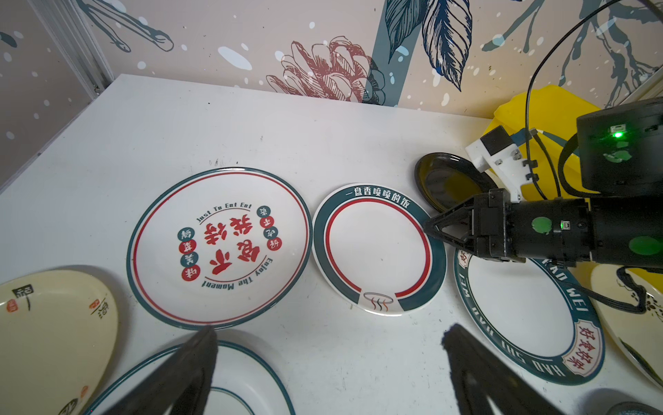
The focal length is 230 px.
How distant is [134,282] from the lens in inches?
9.01

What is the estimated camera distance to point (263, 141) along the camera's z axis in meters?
0.410

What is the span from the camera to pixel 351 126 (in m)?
0.474

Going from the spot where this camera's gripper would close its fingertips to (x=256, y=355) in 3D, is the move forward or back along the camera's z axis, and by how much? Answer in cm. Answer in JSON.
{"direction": "forward", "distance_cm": 12.0}

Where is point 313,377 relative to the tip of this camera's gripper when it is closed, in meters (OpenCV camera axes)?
(-0.015, 0.108, 0.131)

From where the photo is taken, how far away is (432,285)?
0.938 ft

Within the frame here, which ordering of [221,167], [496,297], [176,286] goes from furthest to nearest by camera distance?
[221,167], [496,297], [176,286]

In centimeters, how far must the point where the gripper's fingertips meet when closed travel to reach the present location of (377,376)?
18.5

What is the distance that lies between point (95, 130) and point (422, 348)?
21.61 inches

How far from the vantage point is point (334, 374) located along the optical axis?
0.229 meters

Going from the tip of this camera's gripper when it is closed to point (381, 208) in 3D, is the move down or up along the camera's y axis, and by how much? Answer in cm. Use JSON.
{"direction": "up", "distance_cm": 4.3}

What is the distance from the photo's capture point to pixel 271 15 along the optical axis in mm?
426

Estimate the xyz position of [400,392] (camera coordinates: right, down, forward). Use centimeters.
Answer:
(6.9, 17.4, 22.8)

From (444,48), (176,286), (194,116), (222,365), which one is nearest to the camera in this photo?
(222,365)

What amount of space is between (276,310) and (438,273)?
0.203m

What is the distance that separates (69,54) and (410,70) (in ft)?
2.143

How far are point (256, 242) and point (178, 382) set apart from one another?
227 mm

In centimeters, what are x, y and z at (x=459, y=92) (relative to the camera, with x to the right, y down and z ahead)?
(30.6, -24.1, 54.8)

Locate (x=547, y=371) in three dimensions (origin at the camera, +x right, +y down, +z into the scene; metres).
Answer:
(0.232, 0.168, 0.247)

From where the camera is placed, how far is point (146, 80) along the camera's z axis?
464 millimetres

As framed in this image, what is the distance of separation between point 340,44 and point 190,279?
18.25 inches

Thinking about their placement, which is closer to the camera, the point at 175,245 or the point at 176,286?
the point at 176,286

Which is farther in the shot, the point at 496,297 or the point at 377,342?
the point at 496,297

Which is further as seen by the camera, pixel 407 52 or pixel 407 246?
pixel 407 52

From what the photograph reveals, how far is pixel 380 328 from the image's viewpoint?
0.854 ft

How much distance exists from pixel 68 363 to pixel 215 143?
0.295 metres

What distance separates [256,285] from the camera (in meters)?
0.262
